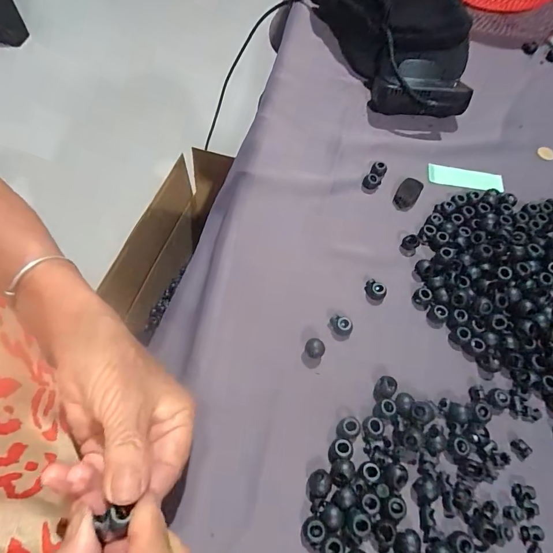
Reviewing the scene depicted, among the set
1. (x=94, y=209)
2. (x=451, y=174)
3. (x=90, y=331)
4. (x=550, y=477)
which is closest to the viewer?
(x=90, y=331)

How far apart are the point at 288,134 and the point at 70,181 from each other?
37.46 inches

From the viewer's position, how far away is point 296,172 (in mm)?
392

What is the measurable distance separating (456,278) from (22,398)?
1.076ft

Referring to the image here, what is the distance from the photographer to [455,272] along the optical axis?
0.33 meters

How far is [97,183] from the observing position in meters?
1.14

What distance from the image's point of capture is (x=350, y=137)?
0.42m

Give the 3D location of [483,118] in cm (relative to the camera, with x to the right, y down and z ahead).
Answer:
(24.5, -18.7, 44.9)

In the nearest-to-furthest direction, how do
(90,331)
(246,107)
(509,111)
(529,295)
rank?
1. (90,331)
2. (529,295)
3. (509,111)
4. (246,107)

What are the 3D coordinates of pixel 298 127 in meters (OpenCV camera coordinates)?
(0.025, -0.165, 0.422)

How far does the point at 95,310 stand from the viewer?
251 mm

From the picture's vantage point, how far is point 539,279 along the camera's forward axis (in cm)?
32.8

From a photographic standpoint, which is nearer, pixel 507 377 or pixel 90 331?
pixel 90 331

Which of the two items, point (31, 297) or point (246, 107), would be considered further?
point (246, 107)

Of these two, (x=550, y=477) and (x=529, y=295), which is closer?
(x=550, y=477)

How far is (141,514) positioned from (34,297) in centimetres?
16.3

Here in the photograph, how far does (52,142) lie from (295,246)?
3.362 ft

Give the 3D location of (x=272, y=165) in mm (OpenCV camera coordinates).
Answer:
(-4, -117, 399)

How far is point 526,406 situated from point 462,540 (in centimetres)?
11.1

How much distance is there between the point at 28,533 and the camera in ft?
0.69

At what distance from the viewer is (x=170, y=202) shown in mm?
721

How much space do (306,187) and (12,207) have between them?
25.4 cm

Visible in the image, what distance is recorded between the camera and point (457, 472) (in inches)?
10.77
